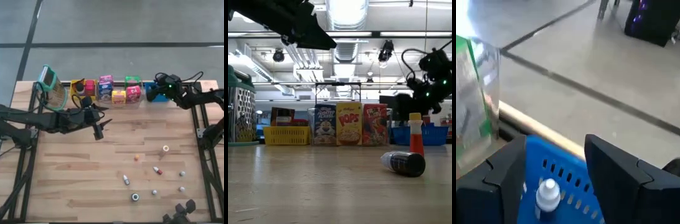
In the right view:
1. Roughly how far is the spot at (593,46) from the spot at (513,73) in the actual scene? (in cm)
About 95.4 centimetres apart.
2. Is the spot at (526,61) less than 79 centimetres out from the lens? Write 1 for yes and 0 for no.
0
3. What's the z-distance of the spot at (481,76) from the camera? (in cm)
Looks like 13.0 centimetres.
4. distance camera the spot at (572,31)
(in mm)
It's 2375 millimetres away.
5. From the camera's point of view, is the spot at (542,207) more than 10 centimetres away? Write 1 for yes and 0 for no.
1
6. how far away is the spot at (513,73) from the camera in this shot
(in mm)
Around 1678 millimetres.
